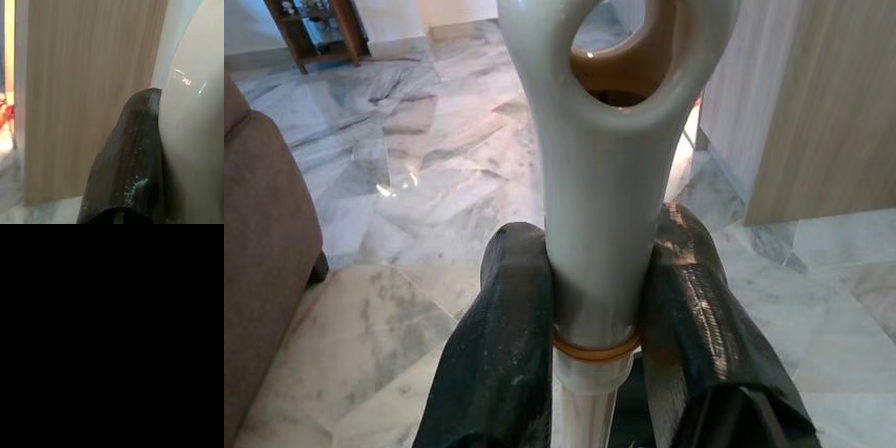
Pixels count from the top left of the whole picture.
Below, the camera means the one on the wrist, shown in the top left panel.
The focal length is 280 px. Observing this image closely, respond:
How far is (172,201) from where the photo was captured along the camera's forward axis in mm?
67

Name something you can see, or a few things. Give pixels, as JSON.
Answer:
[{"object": "cream dustpan handle", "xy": [216, 106]}]

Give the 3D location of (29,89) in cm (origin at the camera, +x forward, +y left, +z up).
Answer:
(90.0, 25.5, 7.3)

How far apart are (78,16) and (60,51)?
0.121 meters

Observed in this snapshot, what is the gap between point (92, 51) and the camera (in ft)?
2.945

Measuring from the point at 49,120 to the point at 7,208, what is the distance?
1.294 ft

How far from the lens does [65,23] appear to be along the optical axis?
0.831 m

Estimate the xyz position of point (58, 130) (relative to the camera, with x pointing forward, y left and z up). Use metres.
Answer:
(1.001, 0.185, -0.061)

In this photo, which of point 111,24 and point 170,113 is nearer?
point 170,113

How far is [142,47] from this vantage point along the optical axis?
0.946 m

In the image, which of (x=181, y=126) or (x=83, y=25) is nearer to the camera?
(x=181, y=126)

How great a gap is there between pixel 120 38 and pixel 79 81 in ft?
0.644

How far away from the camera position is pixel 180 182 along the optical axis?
0.063 m

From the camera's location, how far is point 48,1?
31.17 inches

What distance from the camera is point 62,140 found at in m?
1.028

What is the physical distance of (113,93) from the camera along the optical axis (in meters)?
1.006

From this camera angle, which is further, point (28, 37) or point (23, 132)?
point (23, 132)

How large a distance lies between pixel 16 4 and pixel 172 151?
1.157 metres
